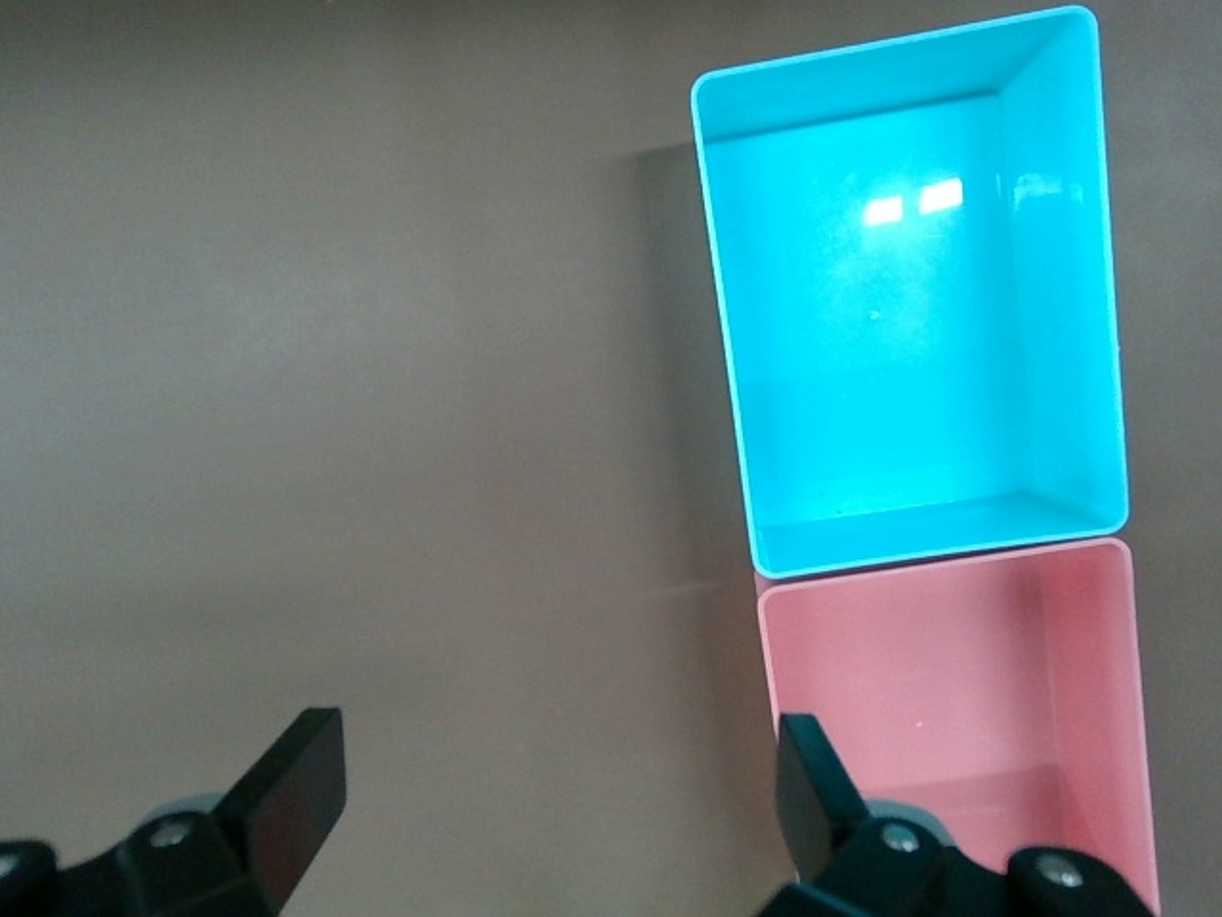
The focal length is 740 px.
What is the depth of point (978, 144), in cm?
52.9
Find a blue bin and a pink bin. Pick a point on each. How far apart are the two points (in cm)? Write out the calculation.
Blue bin: at (905, 190), depth ≈ 53.7 cm
Pink bin: at (974, 682), depth ≈ 58.1 cm
Difference in the image plane ≈ 38.1 cm
Depth difference = 58.1 − 53.7 = 4.4 cm
Total distance = √(difference in the image plane² + depth difference²) = √(38.1² + 4.4²) = 38.4 cm
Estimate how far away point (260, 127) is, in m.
0.562
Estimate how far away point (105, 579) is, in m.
0.619
